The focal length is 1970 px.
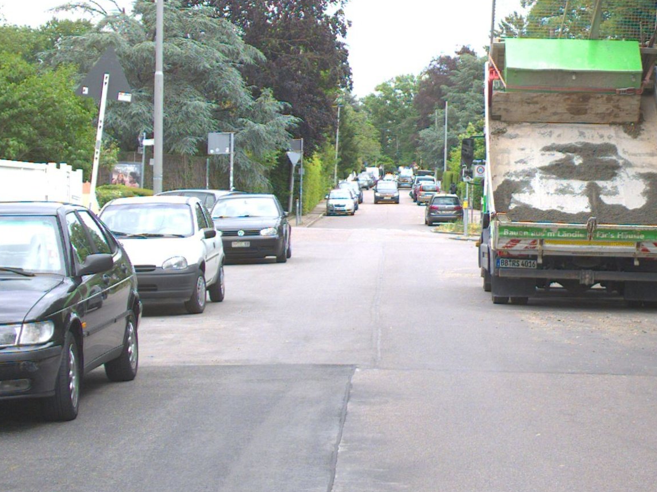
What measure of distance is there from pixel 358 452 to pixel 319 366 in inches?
206

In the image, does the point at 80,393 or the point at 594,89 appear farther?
the point at 594,89

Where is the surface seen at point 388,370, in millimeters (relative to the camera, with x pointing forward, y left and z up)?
(16471, -499, -1038)

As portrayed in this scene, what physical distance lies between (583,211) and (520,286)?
4.16 feet

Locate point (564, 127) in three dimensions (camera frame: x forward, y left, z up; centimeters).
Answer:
(2696, -324, 162)

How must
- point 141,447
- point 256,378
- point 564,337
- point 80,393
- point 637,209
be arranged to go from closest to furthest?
1. point 141,447
2. point 80,393
3. point 256,378
4. point 564,337
5. point 637,209

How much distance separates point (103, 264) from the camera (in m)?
13.7

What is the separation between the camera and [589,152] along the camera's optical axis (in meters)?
26.4

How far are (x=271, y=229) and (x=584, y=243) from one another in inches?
618

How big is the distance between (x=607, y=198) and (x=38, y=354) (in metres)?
14.5

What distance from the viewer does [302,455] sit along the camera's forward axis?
11415mm

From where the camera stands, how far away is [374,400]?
46.8 ft

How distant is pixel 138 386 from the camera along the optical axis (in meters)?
15.4

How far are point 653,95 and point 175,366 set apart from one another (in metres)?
11.7

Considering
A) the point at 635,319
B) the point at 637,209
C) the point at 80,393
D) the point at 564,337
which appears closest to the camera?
the point at 80,393

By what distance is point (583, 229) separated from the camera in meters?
24.4

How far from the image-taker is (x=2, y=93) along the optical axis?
37.7 m

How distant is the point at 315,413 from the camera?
13.5 m

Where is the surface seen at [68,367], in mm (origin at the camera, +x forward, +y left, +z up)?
(12347, 1618, -748)

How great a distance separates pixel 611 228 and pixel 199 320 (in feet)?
17.4

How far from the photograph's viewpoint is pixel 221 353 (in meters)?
18.3

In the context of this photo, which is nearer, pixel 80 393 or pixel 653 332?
pixel 80 393

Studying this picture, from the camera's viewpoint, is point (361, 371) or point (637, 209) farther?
point (637, 209)
